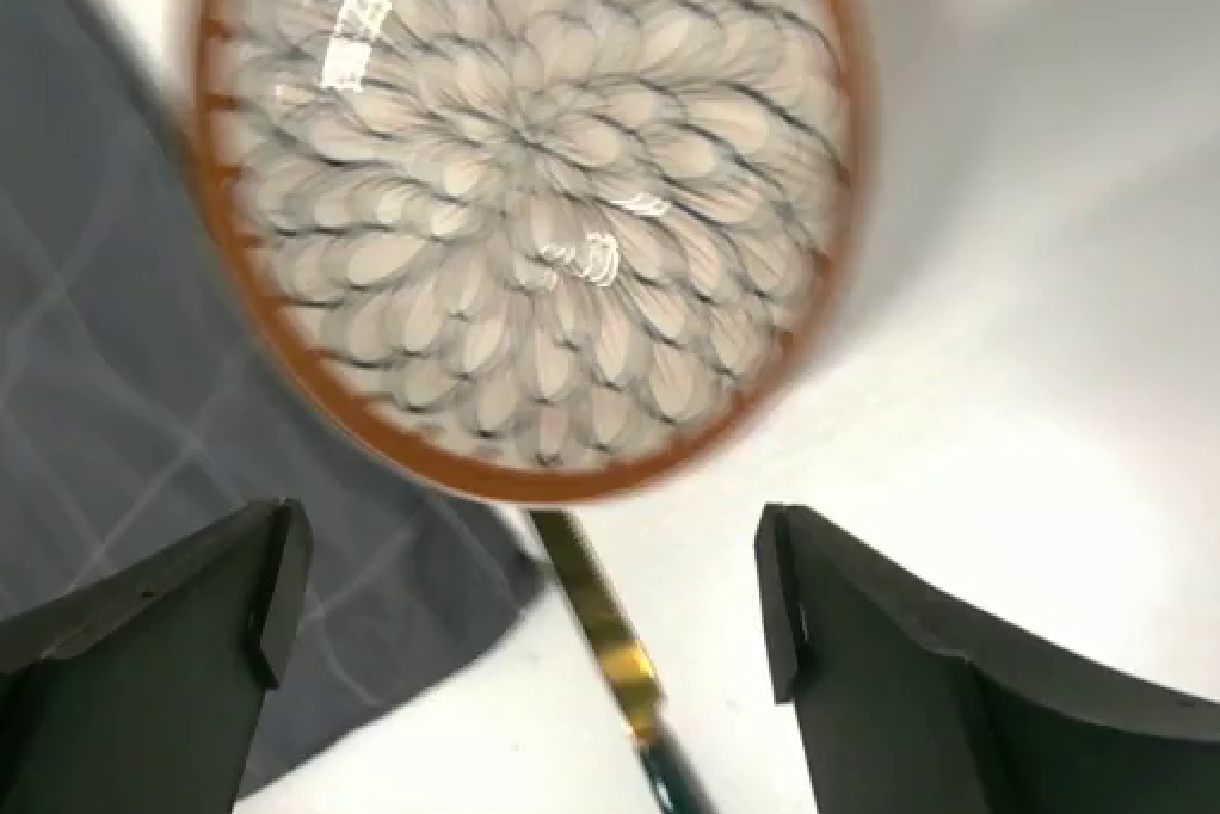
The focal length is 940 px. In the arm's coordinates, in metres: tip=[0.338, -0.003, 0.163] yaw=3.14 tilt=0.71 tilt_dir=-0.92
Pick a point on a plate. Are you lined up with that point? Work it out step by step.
Plate: pixel (521, 149)
Spot straight below the gripper: (754, 348)
Error right in the image ~ -0.078 m
Error up in the image ~ 0.048 m
Image right, in the arm's axes = (cos(yaw), sin(yaw)) = (cos(3.14), sin(3.14)) = (-1.000, 0.002)
Image up, in the arm's axes = (-sin(yaw), cos(yaw)) = (-0.002, -1.000)
Move = error right * image right + error up * image up = -0.078 * (-1.000, 0.002) + 0.048 * (-0.002, -1.000) = (0.078, -0.048) m
Target = tip + move = (0.338, -0.003) + (0.078, -0.048) = (0.416, -0.051) m
Length of the move = sqrt(0.078**2 + (-0.048)**2) = 0.092 m
Lined up (within 0.02 m)? 0.092 >= 0.02, so no
